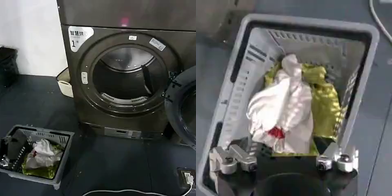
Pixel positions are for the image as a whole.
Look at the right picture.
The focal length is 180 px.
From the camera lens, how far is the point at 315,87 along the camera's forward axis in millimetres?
485

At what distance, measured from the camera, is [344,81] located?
1.587ft

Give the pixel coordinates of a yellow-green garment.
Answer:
(328, 100)

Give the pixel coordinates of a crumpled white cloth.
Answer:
(282, 110)

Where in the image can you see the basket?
(317, 24)

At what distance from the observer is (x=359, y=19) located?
18.98 inches

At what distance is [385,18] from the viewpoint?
46.9cm

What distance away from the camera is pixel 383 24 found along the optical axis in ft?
1.539
